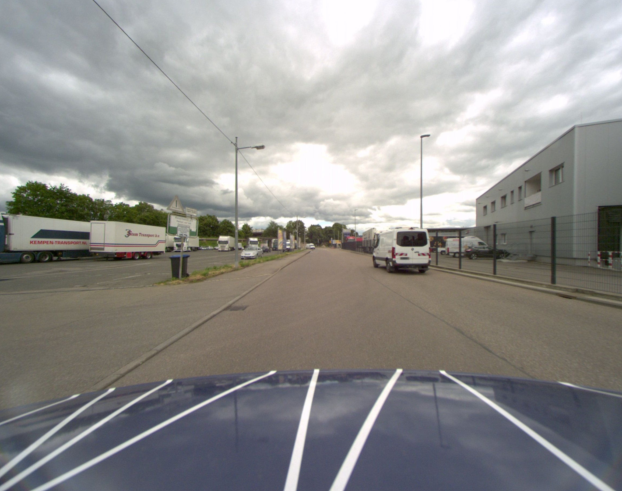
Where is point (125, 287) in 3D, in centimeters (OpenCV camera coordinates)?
(-728, 166, 985)

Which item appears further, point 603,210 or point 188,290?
point 603,210

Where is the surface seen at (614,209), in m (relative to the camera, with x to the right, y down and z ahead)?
(19.43, -2.27, 15.15)

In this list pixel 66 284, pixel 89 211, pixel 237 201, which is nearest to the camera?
pixel 66 284

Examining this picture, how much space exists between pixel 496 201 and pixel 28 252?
51160mm

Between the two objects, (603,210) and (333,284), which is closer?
(333,284)

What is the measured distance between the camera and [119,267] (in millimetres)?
20897

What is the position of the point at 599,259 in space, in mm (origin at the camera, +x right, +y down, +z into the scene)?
(18473, 883, 15124)

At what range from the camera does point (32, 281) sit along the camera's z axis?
12.3 m

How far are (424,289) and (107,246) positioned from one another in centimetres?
2915

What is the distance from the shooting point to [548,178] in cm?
1956

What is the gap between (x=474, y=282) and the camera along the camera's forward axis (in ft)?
32.6

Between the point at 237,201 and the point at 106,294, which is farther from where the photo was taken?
the point at 237,201

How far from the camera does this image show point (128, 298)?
306 inches

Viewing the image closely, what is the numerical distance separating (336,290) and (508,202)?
31242mm

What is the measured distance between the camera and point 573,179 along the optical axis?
16511 mm

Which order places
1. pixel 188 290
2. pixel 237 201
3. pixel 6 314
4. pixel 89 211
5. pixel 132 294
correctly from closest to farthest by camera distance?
1. pixel 6 314
2. pixel 132 294
3. pixel 188 290
4. pixel 237 201
5. pixel 89 211

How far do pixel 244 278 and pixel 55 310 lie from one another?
6.73 meters

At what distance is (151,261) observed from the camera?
27123mm

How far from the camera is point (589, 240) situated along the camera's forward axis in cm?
1592

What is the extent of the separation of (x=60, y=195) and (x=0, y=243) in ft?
227

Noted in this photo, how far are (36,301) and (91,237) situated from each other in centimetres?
2252

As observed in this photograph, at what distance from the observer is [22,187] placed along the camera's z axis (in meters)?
64.6
